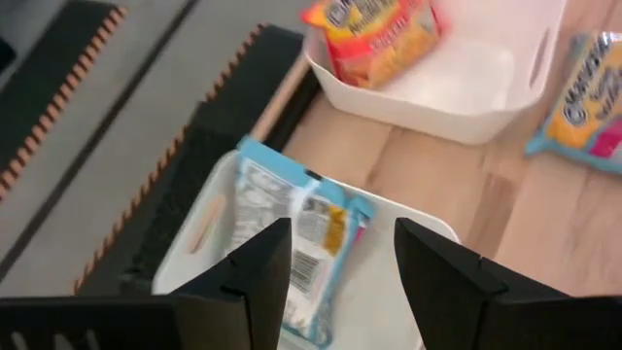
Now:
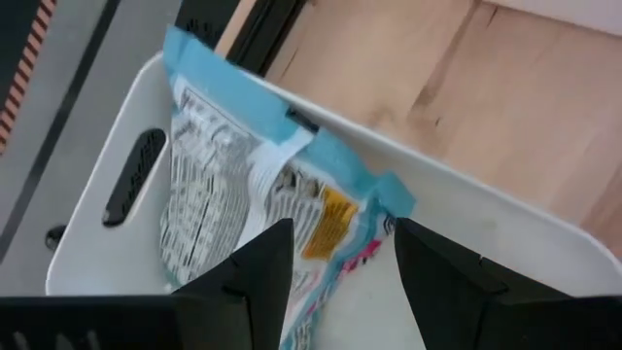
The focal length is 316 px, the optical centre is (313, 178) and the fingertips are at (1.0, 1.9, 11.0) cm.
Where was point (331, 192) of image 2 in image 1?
[332, 208]
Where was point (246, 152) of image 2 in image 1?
[285, 192]
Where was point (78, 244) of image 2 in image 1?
[175, 263]
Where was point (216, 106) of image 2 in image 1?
[268, 171]
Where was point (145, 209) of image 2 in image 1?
[210, 243]
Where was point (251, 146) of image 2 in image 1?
[288, 189]
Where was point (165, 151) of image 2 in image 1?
[226, 208]
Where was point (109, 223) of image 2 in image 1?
[191, 251]
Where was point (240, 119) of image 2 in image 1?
[281, 176]
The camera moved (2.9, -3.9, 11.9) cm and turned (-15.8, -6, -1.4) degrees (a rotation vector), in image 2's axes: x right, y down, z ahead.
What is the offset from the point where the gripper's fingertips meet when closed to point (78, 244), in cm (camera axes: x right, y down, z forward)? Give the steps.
Same point in image 1: (175, 263)
Lens distortion: small
With the camera's turn undone = (175, 263) rotated by (15.8, 6, 1.4) degrees = (216, 170)
Disparity in x = 216 − 78 = 138 px
Pixels from centre = 216 − 313 = -97 px
Depth = (focal length × move right − pixels from centre × move ahead) / disparity = (316 × 2.9 − (-97) × 11.9) / 138 = (916.4 − (-1154.3)) / 138 = 2070.7 / 138 = 15.0 cm
Right of the camera ≈ -11.4 cm
Down from the camera ≈ 3.2 cm
From the fingertips = (right, down, depth) − fingertips = (-11.4, 3.2, 15.0) − (1.0, 1.9, 11.0) = (-12.4, 1.3, 4.0) cm
Between the fingers? no
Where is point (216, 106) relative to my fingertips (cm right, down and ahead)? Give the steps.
Same point in image 1: (268, 171)
Lens distortion: small
With the camera's turn undone = (268, 171) rotated by (15.8, 6, 1.4) degrees = (302, 81)
Disparity in x = 302 − 216 = 86 px
Pixels from centre = 302 − 313 = -11 px
Depth = (focal length × move right − pixels from centre × move ahead) / disparity = (316 × 2.9 − (-11) × 11.9) / 86 = (916.4 − (-130.9)) / 86 = 1047.3 / 86 = 12.2 cm
Right of the camera = (x − centre x) × depth / focal length = (216 − 313) × 12.2 / 316 = -3.7 cm
Down from the camera = (y − centre y) × depth / focal length = (106 − 178) × 12.2 / 316 = -2.8 cm
From the fingertips = (right, down, depth) − fingertips = (-3.7, -2.8, 12.2) − (1.0, 1.9, 11.0) = (-4.7, -4.7, 1.2) cm
Between the fingers? no
